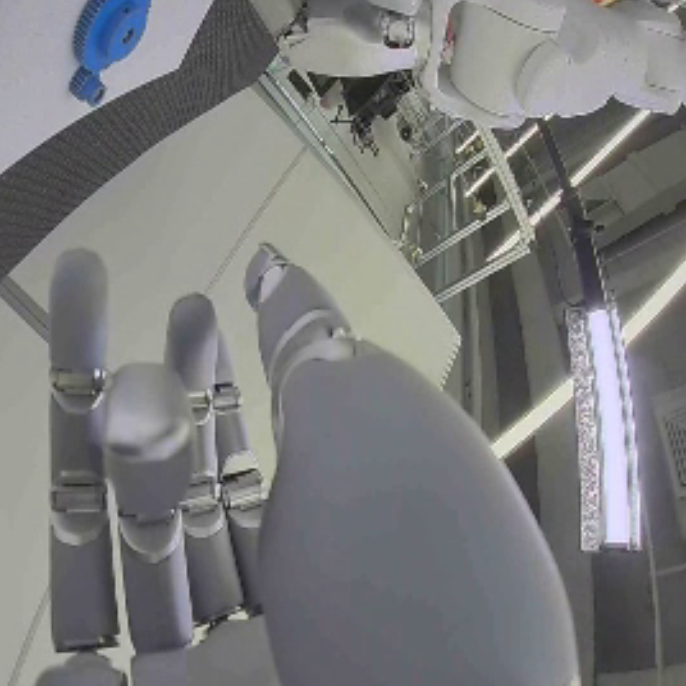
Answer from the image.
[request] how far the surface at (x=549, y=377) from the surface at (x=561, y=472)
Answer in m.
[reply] around 0.58 m
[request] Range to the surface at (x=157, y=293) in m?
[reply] around 1.13 m
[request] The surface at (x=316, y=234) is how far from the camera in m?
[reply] around 1.44 m
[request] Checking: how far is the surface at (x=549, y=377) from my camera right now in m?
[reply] around 2.36 m
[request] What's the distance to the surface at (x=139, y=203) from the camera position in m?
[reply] around 1.04 m
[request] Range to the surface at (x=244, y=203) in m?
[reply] around 1.29 m
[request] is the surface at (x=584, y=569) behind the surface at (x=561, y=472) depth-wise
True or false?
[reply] false
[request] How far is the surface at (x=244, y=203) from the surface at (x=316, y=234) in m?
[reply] around 0.31 m
